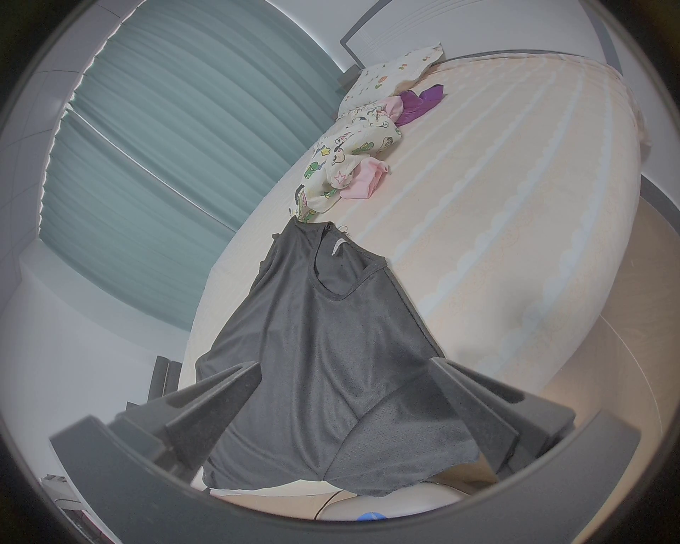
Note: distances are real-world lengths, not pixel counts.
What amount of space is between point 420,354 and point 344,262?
163 millimetres

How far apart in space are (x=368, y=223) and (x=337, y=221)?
83 millimetres

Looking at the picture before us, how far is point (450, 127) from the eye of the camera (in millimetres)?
265

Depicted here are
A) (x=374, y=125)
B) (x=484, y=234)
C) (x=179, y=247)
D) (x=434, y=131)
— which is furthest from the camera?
(x=179, y=247)

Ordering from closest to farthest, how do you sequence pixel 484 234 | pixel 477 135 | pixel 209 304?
pixel 484 234 → pixel 477 135 → pixel 209 304

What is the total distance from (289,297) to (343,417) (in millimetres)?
208

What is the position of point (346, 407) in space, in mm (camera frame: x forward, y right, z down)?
(155, 7, 132)

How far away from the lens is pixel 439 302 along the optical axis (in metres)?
0.156

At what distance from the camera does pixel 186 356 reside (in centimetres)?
71.8

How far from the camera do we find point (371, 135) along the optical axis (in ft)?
0.971

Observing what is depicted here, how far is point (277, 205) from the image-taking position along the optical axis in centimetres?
75.6

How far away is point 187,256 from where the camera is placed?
5.064ft

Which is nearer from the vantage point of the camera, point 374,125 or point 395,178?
point 395,178

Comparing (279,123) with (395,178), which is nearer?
(395,178)

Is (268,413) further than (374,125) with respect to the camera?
No

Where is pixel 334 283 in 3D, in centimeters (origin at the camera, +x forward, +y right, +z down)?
(25.8, -0.7, 1.6)

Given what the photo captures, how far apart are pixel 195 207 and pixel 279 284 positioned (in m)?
1.635

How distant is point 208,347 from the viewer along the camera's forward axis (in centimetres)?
51.2

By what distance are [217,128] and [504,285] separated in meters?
1.828

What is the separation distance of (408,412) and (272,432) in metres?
0.196

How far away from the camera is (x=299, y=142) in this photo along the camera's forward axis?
4.456 ft

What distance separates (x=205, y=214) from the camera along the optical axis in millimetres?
1395

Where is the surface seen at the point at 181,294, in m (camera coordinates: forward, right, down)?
(1.752, -1.866, 0.262)
